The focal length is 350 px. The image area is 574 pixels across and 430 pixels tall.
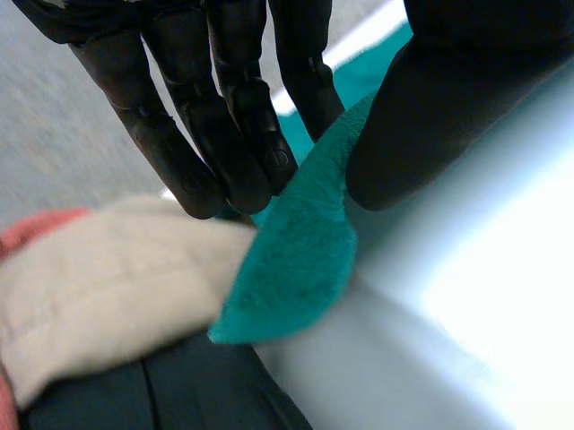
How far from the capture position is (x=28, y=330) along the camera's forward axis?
7.70 inches

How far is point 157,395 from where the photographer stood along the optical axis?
182mm

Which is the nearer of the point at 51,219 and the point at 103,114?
the point at 51,219

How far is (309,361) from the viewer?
20.1 cm

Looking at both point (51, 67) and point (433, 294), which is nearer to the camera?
point (433, 294)

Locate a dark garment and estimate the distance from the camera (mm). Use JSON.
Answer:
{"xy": [153, 395], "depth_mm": 183}

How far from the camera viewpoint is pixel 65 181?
544 millimetres

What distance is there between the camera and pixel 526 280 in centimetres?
17.4

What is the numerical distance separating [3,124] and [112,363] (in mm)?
469

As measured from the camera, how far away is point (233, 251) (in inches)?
9.27

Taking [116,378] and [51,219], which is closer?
[116,378]

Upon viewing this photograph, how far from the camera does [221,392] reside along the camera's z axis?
173 mm

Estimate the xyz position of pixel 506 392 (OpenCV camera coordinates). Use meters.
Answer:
(0.092, 0.074, 0.147)

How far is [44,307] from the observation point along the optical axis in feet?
0.671

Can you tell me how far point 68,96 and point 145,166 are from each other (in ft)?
0.479

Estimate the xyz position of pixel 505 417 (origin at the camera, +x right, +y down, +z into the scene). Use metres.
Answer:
(0.088, 0.081, 0.141)

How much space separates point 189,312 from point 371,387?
0.348ft

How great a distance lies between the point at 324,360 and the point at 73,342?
13.7 cm
